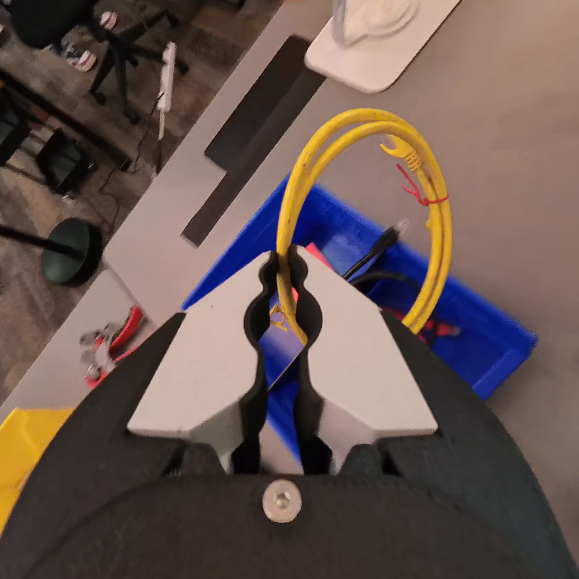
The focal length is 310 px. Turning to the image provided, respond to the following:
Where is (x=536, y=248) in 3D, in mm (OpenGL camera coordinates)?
(266, 45, -341)

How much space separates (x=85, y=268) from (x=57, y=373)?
1206 mm

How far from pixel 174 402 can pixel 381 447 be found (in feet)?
0.145

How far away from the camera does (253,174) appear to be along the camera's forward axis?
1.649 ft

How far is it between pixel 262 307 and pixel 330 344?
0.028 metres

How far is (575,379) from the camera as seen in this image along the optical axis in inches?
12.19

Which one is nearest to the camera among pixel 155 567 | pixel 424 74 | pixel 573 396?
pixel 155 567

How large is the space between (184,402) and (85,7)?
1977 mm

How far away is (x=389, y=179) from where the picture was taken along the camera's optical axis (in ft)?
1.365

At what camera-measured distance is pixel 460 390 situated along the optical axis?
0.237ft

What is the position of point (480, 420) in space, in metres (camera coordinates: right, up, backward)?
(0.040, -0.027, -0.066)

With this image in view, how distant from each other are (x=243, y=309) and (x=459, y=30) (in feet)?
1.765

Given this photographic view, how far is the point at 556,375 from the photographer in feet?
1.036

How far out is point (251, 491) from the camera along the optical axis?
0.166 ft

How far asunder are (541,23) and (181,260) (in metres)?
0.580

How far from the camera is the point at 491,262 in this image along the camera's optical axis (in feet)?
1.162

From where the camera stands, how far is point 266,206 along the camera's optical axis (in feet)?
1.187

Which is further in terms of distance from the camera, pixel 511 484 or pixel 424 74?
pixel 424 74

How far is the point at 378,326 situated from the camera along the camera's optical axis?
9.0 cm

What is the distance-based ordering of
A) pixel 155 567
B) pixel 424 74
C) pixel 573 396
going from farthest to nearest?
pixel 424 74 > pixel 573 396 > pixel 155 567

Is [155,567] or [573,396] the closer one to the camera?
[155,567]

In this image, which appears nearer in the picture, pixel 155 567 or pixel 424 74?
pixel 155 567

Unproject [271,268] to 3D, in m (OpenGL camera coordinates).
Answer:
(-0.007, 0.008, -0.120)
